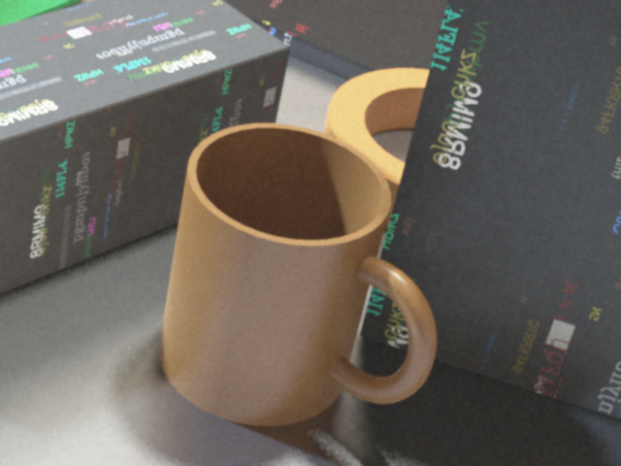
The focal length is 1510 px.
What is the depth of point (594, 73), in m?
0.531
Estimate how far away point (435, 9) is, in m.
0.844
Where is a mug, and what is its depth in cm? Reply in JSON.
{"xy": [279, 295], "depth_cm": 53.4}
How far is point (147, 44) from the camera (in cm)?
63.0
